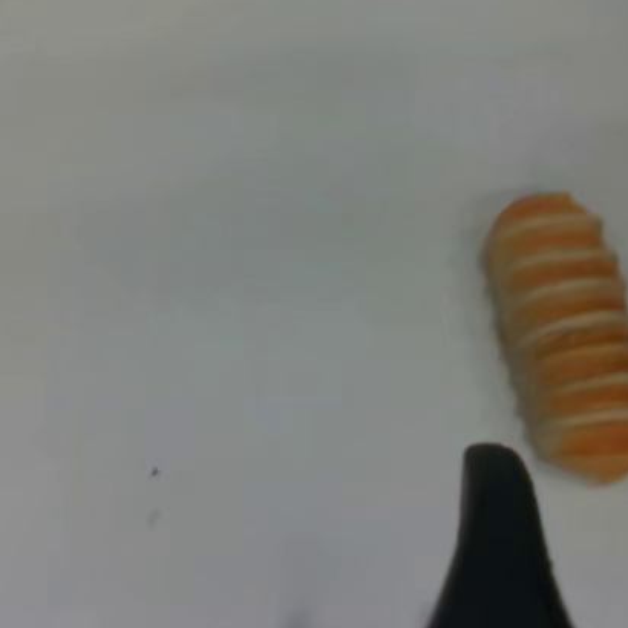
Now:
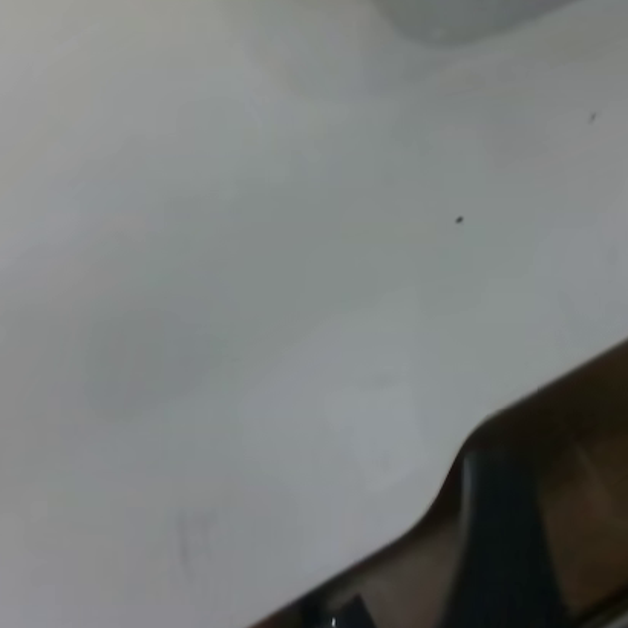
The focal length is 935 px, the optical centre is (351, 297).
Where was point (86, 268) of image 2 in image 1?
[380, 572]
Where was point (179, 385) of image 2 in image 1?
out of view
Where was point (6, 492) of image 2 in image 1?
out of view
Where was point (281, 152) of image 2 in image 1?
[597, 525]
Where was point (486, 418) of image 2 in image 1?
out of view
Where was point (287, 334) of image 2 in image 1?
out of view
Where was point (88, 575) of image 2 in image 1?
out of view
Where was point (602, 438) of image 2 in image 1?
out of view
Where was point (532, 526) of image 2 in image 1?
on the gripper
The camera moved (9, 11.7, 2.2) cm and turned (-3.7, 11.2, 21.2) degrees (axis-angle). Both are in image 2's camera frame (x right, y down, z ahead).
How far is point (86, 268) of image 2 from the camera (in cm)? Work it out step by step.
Same point in image 1: (380, 572)
Lens distortion: small
With the camera's turn undone = (380, 572) rotated by (3.7, -11.2, -21.2) degrees = (287, 514)
Disparity in y = 514 - 268 = 246 px
Pixels from centre = 514 - 297 = 217 px
Depth = (focal length * move down - pixels from centre * move ahead) / disparity = (935 * 11.7 - 217 * 2.2) / 246 = (10939.5 - 477.4) / 246 = 10462.1 / 246 = 42.5 cm
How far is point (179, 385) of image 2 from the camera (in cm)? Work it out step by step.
Same point in image 1: out of view, so can't triangulate
Depth: about 41.2 cm
